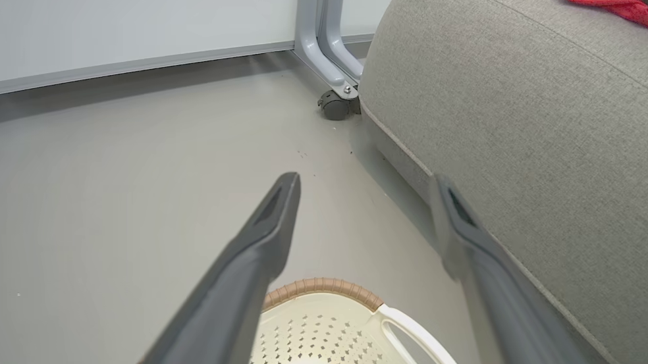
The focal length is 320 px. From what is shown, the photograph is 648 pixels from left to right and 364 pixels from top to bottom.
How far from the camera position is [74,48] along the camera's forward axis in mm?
493

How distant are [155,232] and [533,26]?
504 millimetres

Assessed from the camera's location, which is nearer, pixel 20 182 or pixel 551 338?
pixel 551 338

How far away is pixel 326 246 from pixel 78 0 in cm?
48.9

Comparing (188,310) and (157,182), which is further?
(157,182)

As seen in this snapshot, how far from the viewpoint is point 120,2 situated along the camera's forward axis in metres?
0.482

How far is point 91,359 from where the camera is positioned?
351 mm

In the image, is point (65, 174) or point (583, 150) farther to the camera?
point (65, 174)

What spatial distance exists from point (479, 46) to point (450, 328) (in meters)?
0.350

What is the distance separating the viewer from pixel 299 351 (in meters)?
0.343

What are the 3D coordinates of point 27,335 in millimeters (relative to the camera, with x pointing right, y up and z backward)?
(-308, -160, -355)

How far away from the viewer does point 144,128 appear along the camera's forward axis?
1.841 feet

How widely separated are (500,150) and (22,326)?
0.539 meters

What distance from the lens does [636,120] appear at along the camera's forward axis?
0.234m

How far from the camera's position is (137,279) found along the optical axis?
0.407 meters

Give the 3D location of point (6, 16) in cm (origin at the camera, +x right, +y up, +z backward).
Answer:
(-41.2, 21.5, -42.3)

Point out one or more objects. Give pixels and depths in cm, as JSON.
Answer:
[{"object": "caster", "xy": [336, 104], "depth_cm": 64.0}, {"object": "seat", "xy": [559, 104], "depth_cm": 27.0}]

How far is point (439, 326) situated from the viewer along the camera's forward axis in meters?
0.416
